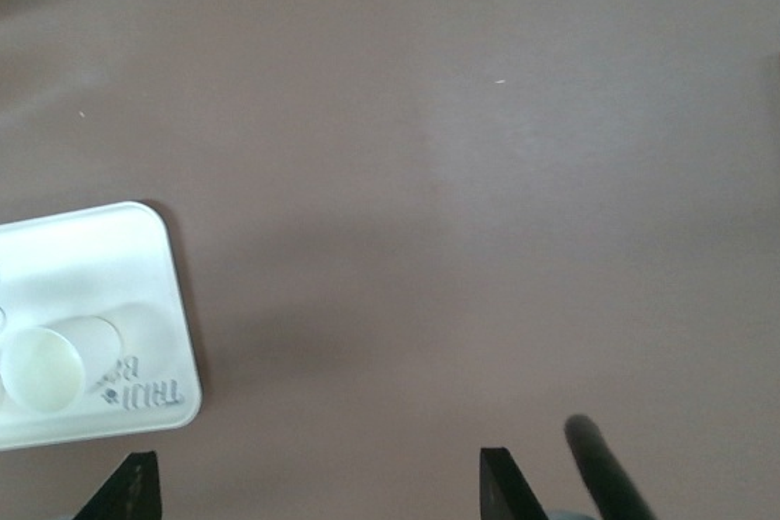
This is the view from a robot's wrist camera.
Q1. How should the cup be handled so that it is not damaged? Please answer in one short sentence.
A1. Grip it gently by its sides to avoid crushing it.

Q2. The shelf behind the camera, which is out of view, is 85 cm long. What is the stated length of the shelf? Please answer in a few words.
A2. 85 cm

Q3. Which way must you shift to be aligned with the spot at pixel 169,286: left or right?
A3. left

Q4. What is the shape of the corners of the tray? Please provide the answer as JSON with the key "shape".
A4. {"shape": "rounded"}

Q5. Ignoring left-right and up-down, how far ahead of the fingers along the tool axis is the spot at pixel 169,286? [centimetres]
A5. around 35.6 cm

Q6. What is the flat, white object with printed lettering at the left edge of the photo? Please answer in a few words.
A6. A tray

